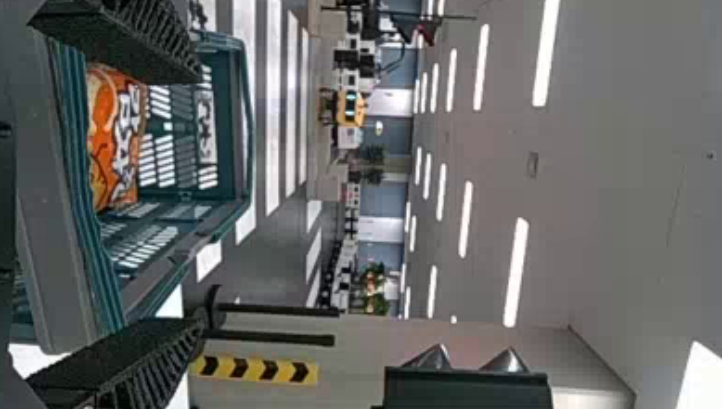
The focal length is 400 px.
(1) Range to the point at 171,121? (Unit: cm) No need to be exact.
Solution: 49 centimetres.
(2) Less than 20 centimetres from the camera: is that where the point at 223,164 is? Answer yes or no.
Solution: No.
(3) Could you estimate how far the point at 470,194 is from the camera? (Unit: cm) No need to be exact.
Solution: 645 centimetres.
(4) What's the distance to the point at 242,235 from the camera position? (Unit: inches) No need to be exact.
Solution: 132 inches.
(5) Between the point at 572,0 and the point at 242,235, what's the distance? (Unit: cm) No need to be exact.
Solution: 344 centimetres.
